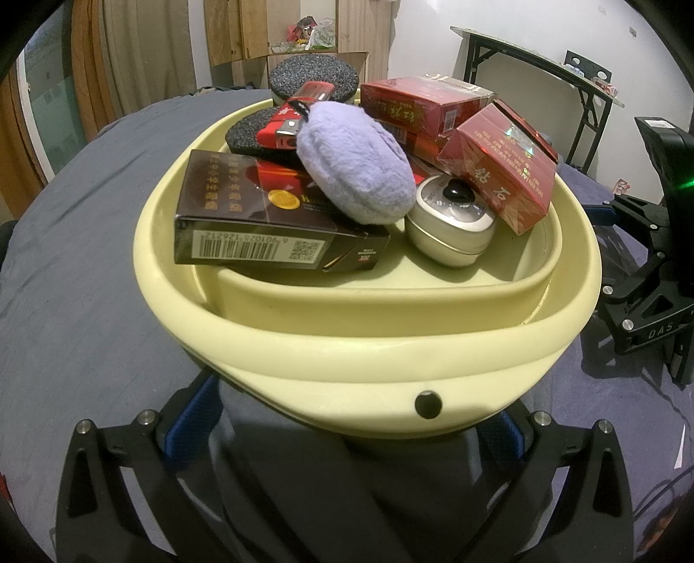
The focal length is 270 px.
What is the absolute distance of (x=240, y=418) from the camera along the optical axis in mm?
79

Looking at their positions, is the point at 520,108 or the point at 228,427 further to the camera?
the point at 520,108

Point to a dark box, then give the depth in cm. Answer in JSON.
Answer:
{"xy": [260, 217], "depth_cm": 8.1}

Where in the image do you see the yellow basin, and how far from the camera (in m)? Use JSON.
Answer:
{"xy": [369, 347], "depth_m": 0.058}

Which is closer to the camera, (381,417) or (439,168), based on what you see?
(381,417)

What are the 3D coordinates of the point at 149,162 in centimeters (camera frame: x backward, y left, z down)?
(-19.0, 19.4, -11.8)

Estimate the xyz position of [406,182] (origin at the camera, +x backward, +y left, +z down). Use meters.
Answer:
(-0.091, -0.022, -0.036)

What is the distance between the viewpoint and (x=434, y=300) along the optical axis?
0.233 feet

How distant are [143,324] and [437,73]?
1.980 metres

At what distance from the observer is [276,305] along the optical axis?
0.257 ft

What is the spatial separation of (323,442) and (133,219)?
188mm

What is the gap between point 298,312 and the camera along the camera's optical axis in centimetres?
7.8

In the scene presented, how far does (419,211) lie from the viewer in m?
0.103

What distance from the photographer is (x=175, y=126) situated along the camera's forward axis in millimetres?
243

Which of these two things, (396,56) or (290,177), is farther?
(396,56)

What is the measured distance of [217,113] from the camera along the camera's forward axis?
25.9 cm

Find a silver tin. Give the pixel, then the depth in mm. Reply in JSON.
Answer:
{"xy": [451, 234], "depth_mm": 98}

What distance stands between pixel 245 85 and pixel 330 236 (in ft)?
6.309

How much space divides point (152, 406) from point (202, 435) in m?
0.032

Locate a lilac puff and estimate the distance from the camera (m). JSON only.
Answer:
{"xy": [356, 165], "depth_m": 0.082}

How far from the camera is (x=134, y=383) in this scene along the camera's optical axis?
0.083 m
